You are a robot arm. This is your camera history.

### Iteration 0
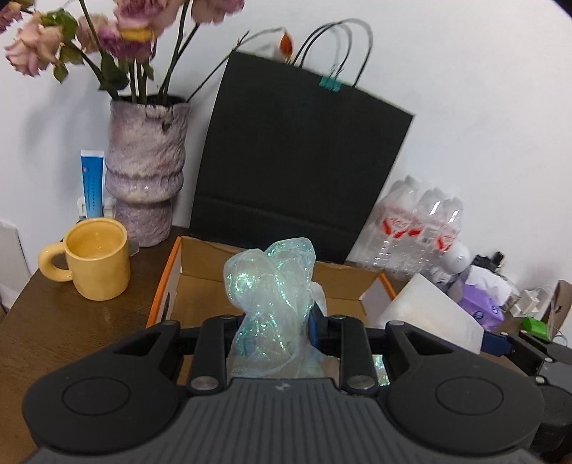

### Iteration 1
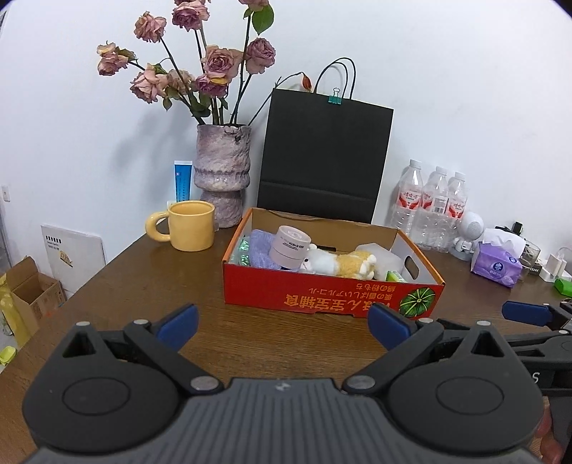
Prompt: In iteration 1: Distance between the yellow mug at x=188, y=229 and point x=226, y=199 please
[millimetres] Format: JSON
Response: {"result_mm": 146}

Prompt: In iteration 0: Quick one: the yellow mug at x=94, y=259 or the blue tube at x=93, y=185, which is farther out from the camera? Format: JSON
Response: {"result": "blue tube"}

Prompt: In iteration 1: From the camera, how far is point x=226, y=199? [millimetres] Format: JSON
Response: {"result_mm": 604}

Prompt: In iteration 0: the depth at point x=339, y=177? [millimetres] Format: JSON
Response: {"result_mm": 354}

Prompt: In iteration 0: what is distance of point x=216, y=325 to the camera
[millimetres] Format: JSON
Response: {"result_mm": 93}

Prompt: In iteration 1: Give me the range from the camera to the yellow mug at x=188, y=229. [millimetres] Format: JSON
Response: {"result_mm": 487}

